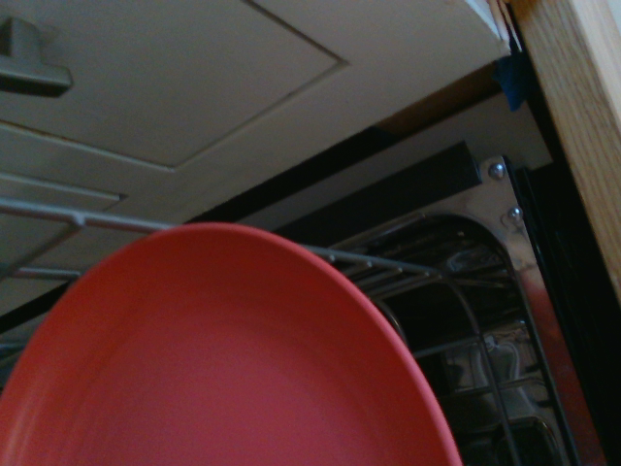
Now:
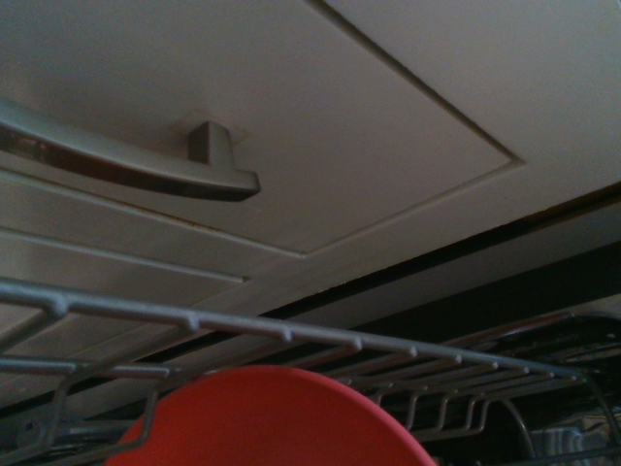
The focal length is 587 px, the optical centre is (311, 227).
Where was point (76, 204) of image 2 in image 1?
out of view
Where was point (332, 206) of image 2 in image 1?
[178, 112]
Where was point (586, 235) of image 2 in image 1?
[435, 140]
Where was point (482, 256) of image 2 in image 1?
[351, 168]
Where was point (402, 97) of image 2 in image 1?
out of view
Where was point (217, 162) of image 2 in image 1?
[22, 55]
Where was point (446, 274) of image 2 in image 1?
[321, 187]
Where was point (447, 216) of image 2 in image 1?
[299, 124]
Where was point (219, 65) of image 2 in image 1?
out of view
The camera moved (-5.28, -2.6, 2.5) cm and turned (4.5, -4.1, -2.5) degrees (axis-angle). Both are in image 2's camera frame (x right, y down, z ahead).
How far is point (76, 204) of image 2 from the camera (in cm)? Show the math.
In image 1: out of view, so can't triangulate
Depth by eye: about 24.1 cm
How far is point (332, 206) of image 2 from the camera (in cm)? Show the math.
In image 1: (178, 112)
Lens distortion: small
With the camera's turn undone = (178, 112) rotated by (-4.5, 4.1, 2.5) degrees = (227, 156)
Parallax in x = 227 - 332 = -105 px
Pixels from centre = 227 - 311 = -84 px
Depth = (focal length * move right - pixels from centre * move ahead) / parallax = (587 * (-5.28) - (-84) * 2.5) / (-105) = (-3099.36 - (-210)) / (-105) = -2889.36 / (-105) = 27.5 cm
